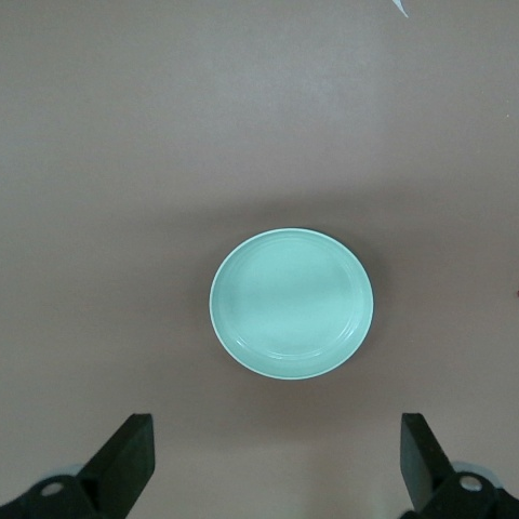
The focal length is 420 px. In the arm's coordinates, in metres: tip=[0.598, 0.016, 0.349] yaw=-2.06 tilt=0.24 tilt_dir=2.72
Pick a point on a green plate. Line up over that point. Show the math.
Green plate: at (291, 292)
Going straight down, the gripper lands at: (290, 220)
Offset right in the image ≈ -0.001 m
Offset up in the image ≈ -0.088 m
Image right, in the arm's axes = (cos(yaw), sin(yaw)) = (cos(-2.06), sin(-2.06)) = (-0.470, -0.883)
Image up, in the arm's axes = (-sin(yaw), cos(yaw)) = (0.883, -0.470)
Move = offset right * image right + offset up * image up = -0.001 * (-0.470, -0.883) + (-0.088) * (0.883, -0.470) = (-0.077, 0.042) m
Goal = tip + move = (0.598, 0.016) + (-0.077, 0.042) = (0.521, 0.058) m
Length of the move = sqrt((-0.077)^2 + 0.042^2) = 0.088 m
Lined up to begin with (within 0.02 m)? 0.088 >= 0.02, so no
